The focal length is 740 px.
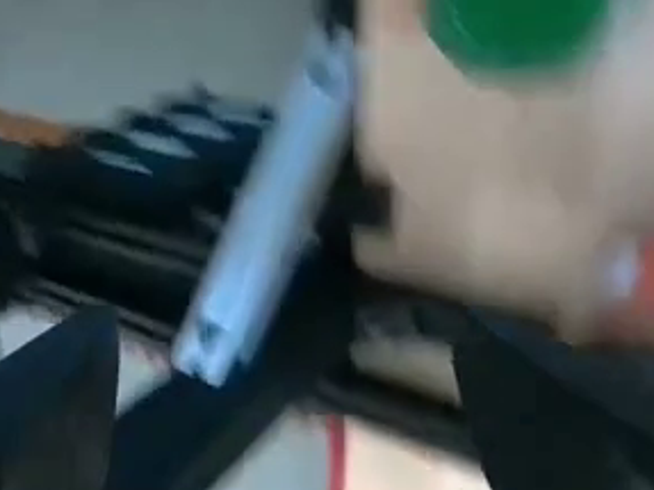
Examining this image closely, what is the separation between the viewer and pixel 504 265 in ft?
1.064

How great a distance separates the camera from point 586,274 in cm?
30.9

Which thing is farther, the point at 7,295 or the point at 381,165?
the point at 7,295

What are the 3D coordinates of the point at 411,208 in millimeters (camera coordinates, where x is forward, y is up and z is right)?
(335, 16, 36)

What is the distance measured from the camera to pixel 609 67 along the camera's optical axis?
27.4 cm

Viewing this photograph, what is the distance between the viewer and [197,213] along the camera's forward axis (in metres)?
0.414

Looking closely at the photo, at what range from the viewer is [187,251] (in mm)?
423

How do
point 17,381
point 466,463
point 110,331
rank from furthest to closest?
point 466,463 > point 110,331 > point 17,381

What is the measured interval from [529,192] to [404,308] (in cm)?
7.9

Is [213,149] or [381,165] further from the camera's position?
[213,149]

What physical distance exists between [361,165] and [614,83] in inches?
4.25

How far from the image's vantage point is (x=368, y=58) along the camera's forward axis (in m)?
0.314

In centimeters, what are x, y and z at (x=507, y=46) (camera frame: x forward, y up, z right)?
(19.3, 5.1, 4.5)

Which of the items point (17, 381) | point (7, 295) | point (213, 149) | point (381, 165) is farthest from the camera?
point (7, 295)

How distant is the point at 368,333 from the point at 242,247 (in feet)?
0.331

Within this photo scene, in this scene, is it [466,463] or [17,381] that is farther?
[466,463]

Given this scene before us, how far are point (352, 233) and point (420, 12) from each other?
107 millimetres

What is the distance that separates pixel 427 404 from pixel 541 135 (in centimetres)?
14.3

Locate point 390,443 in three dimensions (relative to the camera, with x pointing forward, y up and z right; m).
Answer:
(0.389, -0.101, 0.031)

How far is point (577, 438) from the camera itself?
8.0cm

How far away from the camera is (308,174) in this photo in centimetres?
29.8

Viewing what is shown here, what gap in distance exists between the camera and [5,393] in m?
0.072

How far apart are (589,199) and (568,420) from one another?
0.754 ft
